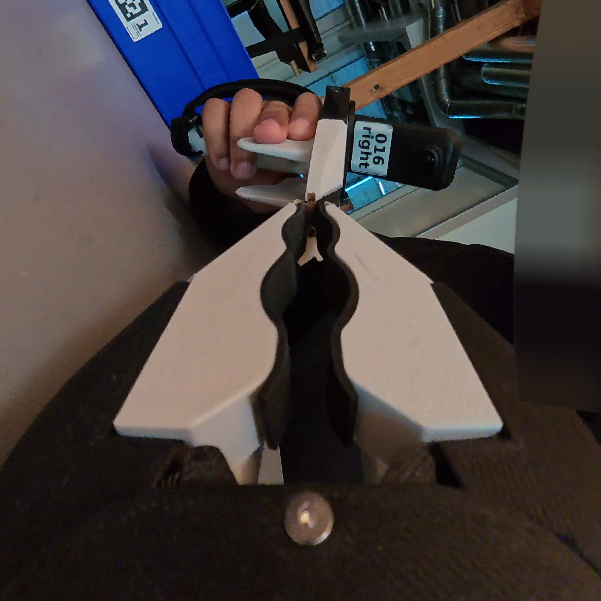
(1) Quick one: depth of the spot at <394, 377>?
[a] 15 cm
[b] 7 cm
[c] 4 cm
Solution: b
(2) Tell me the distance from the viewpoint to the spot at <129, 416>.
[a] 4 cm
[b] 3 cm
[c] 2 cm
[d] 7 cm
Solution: d
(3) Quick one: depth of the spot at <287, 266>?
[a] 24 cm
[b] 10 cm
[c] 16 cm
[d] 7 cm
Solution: b
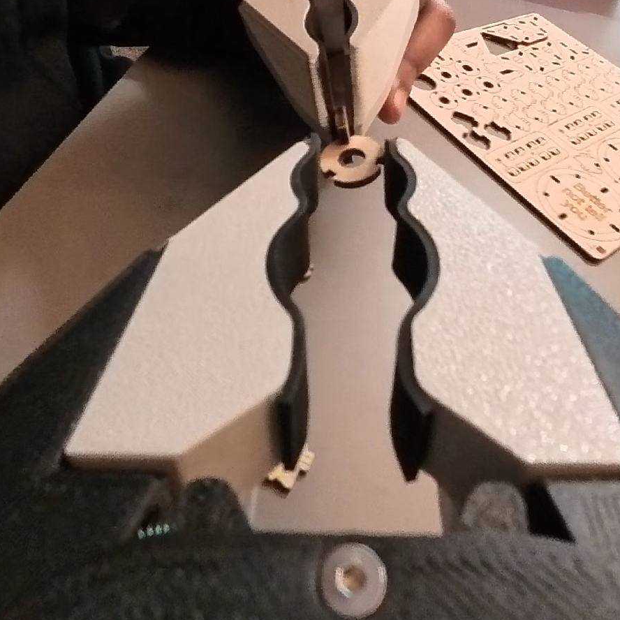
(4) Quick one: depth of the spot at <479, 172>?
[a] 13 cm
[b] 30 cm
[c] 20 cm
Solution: b
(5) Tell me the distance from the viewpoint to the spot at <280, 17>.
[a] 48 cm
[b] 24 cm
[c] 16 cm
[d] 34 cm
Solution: c
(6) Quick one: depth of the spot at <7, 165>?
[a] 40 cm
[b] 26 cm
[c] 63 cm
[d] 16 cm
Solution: b
